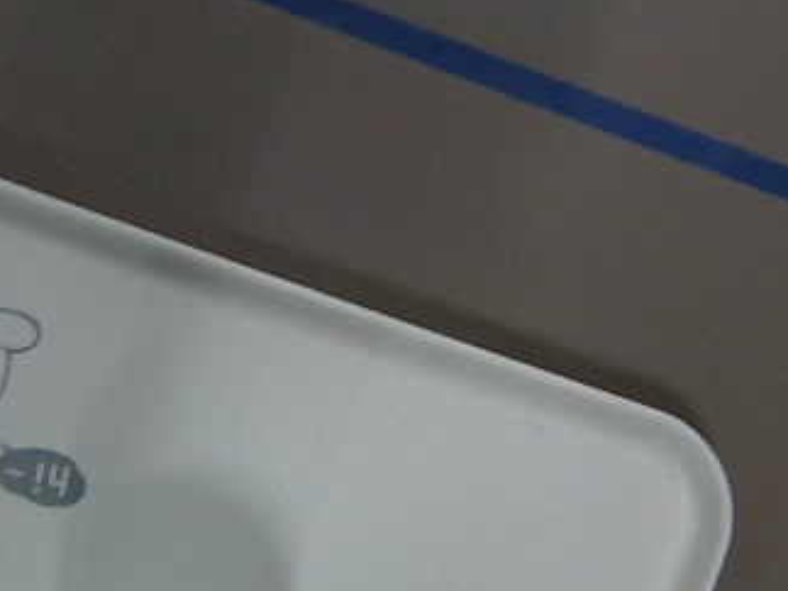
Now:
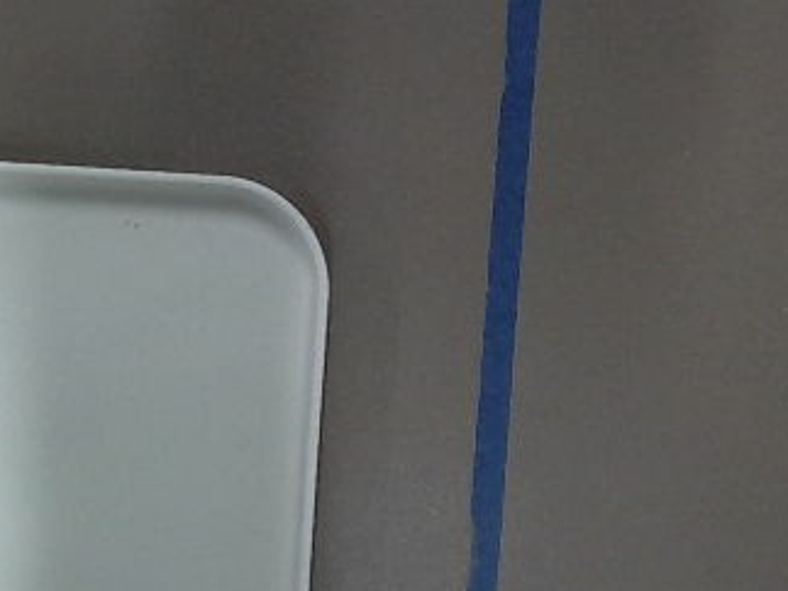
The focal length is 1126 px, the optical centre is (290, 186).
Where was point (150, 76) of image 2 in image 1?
[590, 279]
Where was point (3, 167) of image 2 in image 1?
[428, 335]
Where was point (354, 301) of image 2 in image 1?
[725, 554]
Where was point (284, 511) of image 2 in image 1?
out of view
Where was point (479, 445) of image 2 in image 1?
out of view
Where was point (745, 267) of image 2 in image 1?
out of view
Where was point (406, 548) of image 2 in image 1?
out of view
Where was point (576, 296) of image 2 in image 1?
out of view
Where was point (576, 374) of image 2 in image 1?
out of view
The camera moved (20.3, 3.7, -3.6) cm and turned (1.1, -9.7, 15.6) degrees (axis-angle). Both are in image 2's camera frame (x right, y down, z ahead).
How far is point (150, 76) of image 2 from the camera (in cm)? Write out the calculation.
Match in image 1: (590, 279)
Lens distortion: small
With the camera's turn undone = (590, 279) rotated by (-1.1, 9.7, -15.6) degrees = (822, 191)
Parallax in x = 822 - 150 = 672 px
Pixels from centre = 822 - 290 = 532 px
Depth = (focal length · move right - pixels from centre · move ahead) / parallax = (1126 · 20.3 - 532 · (-3.6)) / 672 = (22857.8 - (-1915.2)) / 672 = 24773 / 672 = 36.9 cm
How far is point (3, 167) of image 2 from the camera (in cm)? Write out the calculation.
Match in image 1: (428, 335)
Lens distortion: small
With the camera's turn undone = (428, 335) rotated by (-1.1, 9.7, -15.6) degrees = (666, 292)
Parallax in x = 666 - 3 = 663 px
Pixels from centre = 666 - 290 = 376 px
Depth = (focal length · move right - pixels from centre · move ahead) / parallax = (1126 · 20.3 - 376 · (-3.6)) / 663 = (22857.8 - (-1353.6)) / 663 = 24211.4 / 663 = 36.5 cm
